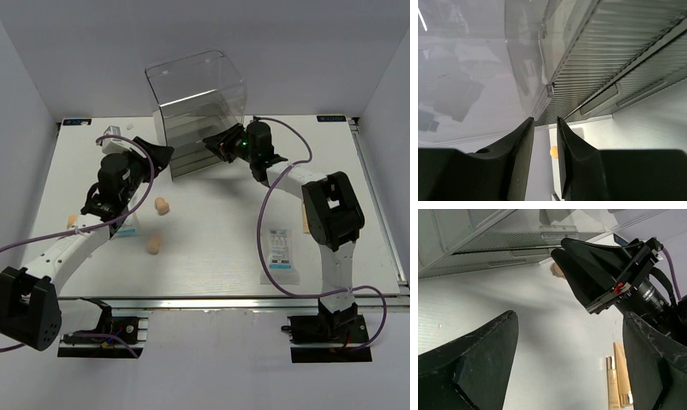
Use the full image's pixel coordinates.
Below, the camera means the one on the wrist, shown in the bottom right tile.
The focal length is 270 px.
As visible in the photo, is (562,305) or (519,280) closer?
(519,280)

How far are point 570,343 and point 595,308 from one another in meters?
0.211

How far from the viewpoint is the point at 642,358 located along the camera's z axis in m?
0.099

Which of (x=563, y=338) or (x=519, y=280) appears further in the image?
(x=563, y=338)

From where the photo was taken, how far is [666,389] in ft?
0.236

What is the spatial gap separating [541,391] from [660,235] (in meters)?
0.633

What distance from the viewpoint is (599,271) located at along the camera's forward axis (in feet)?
0.988

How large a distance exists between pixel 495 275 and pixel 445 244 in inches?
6.90

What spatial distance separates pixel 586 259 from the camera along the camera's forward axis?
30.5 cm

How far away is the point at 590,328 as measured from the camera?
591 mm

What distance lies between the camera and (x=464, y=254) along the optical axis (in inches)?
11.42

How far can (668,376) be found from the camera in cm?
7.0

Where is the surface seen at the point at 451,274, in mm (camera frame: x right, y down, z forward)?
(-140, -50, 386)

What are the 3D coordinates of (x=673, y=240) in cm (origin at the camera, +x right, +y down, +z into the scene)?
(39.3, -22.5, 81.7)

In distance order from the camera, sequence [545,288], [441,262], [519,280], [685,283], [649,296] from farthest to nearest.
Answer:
[685,283]
[545,288]
[519,280]
[649,296]
[441,262]

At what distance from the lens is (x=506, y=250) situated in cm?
33.3

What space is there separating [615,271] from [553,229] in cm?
9.2

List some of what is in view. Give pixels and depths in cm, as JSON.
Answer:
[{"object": "beige stick", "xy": [610, 382], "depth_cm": 59.1}]
